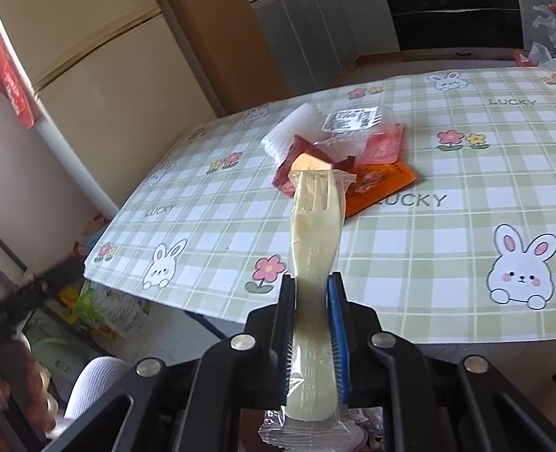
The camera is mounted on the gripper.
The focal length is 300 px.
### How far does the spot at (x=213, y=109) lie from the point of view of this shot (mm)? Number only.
982

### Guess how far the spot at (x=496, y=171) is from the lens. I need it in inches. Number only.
11.8

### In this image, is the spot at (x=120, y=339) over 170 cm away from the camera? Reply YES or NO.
NO

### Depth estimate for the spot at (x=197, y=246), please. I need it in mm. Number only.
446

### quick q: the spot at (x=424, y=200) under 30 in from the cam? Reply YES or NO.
YES

